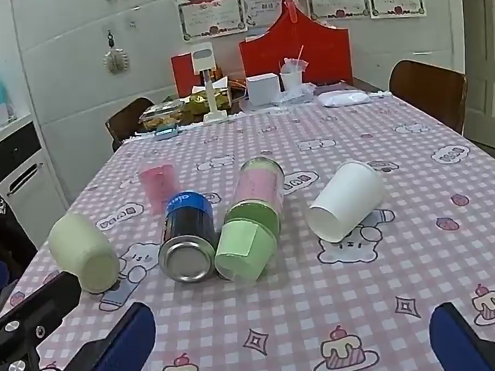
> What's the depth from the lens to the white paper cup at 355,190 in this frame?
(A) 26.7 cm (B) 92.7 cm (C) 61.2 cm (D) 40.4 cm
D
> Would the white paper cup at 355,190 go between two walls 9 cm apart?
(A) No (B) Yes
B
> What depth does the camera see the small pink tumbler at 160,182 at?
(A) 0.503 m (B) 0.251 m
A
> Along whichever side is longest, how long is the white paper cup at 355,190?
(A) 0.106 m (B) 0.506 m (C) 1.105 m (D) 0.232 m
A
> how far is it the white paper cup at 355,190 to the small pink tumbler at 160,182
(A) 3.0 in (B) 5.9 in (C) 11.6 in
C
